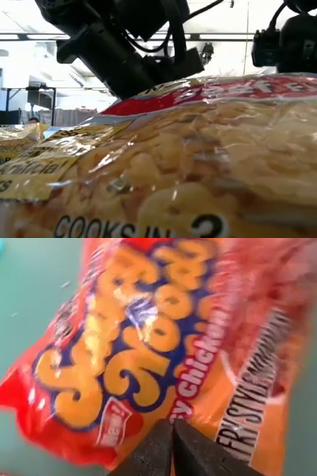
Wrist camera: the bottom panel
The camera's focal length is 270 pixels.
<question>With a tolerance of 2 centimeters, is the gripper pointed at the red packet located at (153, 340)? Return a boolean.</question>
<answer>False</answer>
